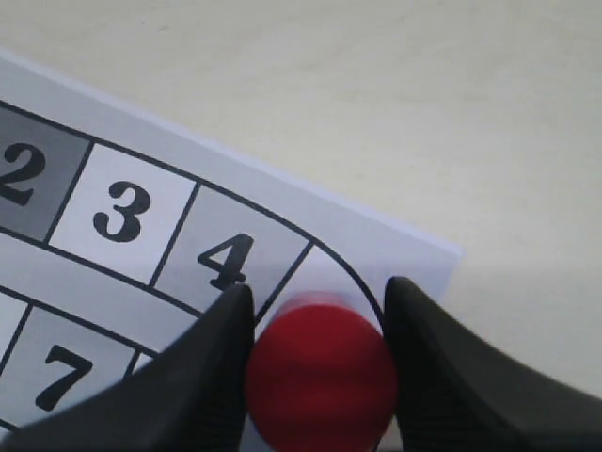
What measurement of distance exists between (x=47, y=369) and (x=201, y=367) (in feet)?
0.437

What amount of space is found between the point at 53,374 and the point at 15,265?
4.5 cm

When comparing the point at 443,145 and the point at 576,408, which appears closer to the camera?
the point at 576,408

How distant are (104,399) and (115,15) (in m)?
0.170

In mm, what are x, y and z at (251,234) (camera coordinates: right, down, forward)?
(-19, 10, 179)

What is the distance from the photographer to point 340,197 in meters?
0.179

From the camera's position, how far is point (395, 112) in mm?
181

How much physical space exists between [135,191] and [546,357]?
0.166m

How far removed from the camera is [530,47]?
18.1 centimetres

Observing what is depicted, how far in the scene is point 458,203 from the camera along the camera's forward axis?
6.95 inches

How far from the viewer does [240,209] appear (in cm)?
18.0

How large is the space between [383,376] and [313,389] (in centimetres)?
1.6

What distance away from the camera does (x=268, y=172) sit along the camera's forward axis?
18.1 cm

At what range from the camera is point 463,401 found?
0.064m

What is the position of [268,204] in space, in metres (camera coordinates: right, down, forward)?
(-0.012, -0.001, 0.180)

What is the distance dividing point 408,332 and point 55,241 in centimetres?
14.8

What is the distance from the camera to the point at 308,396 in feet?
0.340

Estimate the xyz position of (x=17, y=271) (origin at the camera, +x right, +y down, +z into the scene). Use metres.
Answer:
(-0.110, 0.025, 0.183)

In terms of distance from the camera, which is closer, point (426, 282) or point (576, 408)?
point (576, 408)

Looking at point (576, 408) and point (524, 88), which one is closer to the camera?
point (576, 408)

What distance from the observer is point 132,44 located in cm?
19.0
